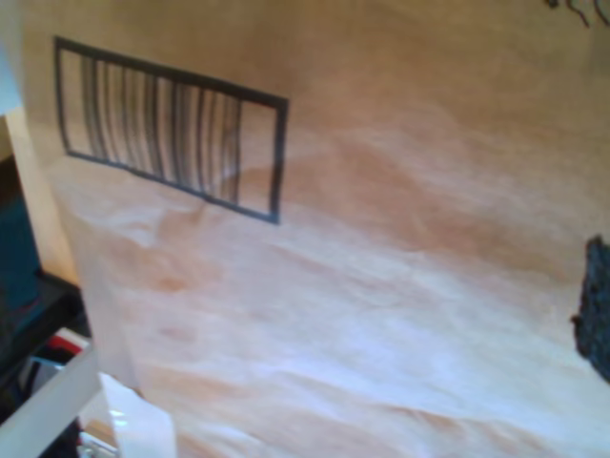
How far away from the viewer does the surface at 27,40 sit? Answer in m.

0.215 m

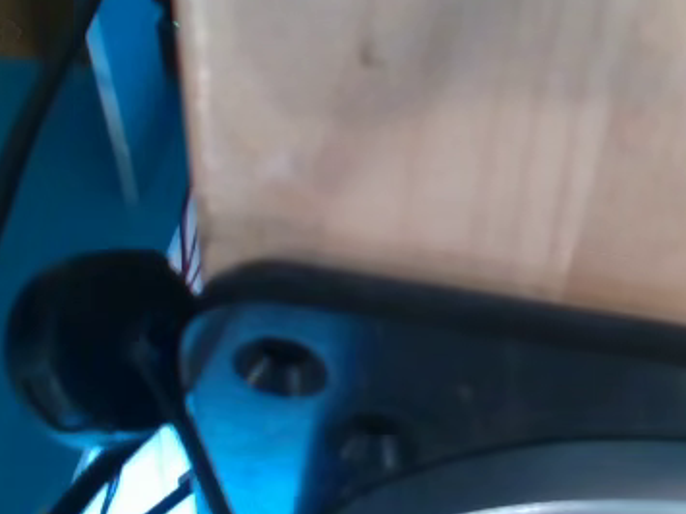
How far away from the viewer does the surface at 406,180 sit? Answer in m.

0.122 m

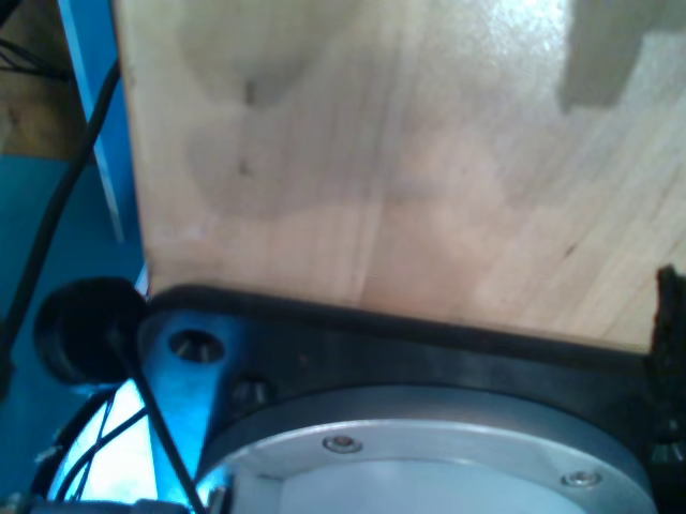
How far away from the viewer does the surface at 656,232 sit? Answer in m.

0.111 m

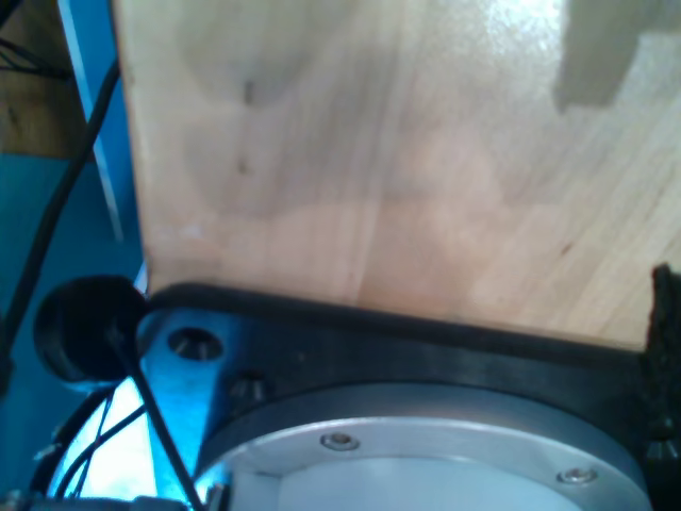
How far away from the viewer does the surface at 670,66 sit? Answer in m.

0.090 m

